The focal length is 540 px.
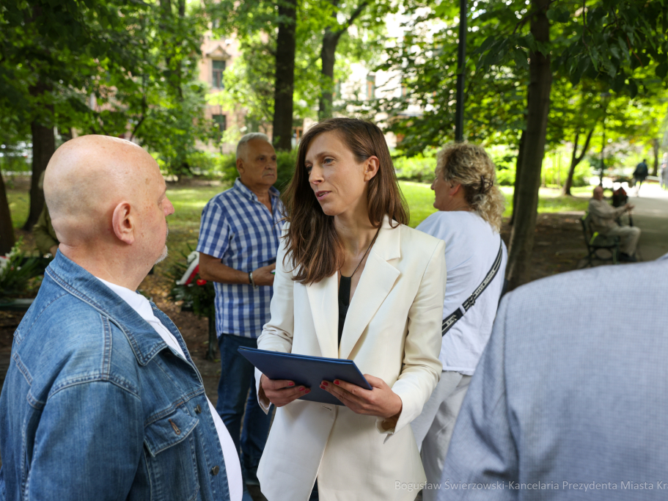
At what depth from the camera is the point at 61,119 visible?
8870mm

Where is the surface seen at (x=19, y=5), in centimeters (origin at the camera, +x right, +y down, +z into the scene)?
(-229, -178, 395)

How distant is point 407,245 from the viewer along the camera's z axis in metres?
2.15

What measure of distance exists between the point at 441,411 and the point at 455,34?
25.3 feet

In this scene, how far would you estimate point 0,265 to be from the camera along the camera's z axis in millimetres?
6800

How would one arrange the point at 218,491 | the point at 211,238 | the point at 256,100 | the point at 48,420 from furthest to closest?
the point at 256,100 → the point at 211,238 → the point at 218,491 → the point at 48,420

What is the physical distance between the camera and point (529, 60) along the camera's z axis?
7815 mm

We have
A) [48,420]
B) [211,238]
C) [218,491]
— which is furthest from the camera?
[211,238]

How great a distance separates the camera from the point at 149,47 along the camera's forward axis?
303 inches

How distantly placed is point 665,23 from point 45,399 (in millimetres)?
4128

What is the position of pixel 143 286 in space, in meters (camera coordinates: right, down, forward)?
(-3.18, 0.60, 9.08)

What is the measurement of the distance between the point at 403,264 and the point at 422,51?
8159mm

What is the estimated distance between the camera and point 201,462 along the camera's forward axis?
142 cm

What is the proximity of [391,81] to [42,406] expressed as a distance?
9.42m

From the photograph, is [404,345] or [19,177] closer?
[404,345]

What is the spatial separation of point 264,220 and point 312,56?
17321 mm

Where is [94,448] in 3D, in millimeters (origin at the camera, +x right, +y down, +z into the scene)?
(-504, 416, 1143)

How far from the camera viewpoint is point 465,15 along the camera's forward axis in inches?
193

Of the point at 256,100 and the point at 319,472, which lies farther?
the point at 256,100

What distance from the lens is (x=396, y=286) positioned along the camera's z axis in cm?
205

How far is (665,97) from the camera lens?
12.4 meters

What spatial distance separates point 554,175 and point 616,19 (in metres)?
30.1

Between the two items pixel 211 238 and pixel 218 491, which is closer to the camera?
pixel 218 491
